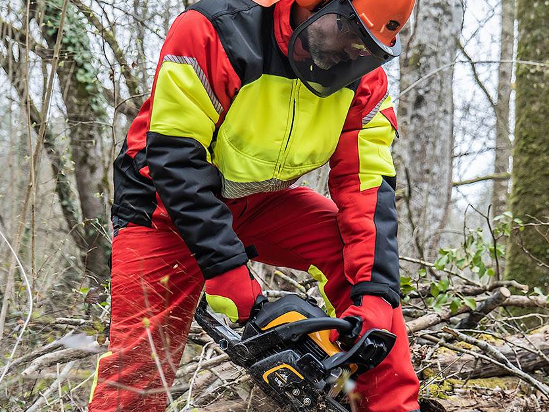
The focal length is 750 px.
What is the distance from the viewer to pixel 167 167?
281 centimetres

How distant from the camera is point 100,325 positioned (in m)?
4.53

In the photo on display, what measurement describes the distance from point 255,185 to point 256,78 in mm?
439

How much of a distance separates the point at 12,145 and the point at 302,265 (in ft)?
13.4

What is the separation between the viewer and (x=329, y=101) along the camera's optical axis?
10.3ft

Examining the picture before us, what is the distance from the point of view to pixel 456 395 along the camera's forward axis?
372cm

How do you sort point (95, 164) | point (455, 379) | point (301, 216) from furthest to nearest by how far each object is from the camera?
point (95, 164) > point (455, 379) > point (301, 216)

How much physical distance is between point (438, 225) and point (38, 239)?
4.73m

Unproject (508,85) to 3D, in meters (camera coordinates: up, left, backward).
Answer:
(1.82, -3.55, -11.21)

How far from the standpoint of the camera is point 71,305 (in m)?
5.88

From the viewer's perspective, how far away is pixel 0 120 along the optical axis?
21.2ft

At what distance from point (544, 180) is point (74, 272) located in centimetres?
418

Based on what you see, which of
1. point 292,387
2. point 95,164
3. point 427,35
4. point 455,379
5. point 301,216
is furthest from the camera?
point 95,164

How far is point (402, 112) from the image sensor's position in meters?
5.72

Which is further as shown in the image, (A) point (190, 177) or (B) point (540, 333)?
(B) point (540, 333)

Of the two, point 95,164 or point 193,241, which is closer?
point 193,241

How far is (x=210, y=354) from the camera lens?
3.96 meters

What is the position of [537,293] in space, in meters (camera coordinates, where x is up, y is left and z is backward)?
(-0.53, -1.60, -4.42)

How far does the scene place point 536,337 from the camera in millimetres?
4181

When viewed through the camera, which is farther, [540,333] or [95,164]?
[95,164]

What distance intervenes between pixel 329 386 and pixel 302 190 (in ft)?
3.22

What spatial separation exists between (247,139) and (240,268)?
1.75ft

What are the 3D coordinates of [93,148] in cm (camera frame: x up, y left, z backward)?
(50, 157, -688)
